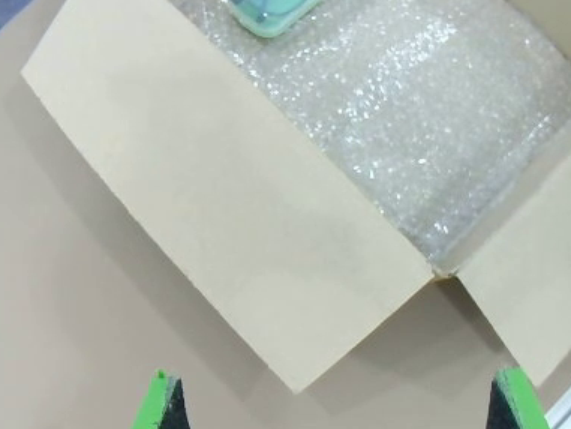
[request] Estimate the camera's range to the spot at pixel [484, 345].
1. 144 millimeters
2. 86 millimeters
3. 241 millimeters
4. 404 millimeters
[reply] 4
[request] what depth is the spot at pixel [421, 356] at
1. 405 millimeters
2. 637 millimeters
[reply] 1
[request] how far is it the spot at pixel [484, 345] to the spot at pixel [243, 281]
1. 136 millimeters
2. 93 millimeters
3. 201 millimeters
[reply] 3
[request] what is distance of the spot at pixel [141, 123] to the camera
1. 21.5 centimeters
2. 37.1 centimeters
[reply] 2
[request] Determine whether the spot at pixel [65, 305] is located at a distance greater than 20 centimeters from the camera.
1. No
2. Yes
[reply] 2
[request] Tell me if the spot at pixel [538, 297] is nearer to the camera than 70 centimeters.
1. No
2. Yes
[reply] 2
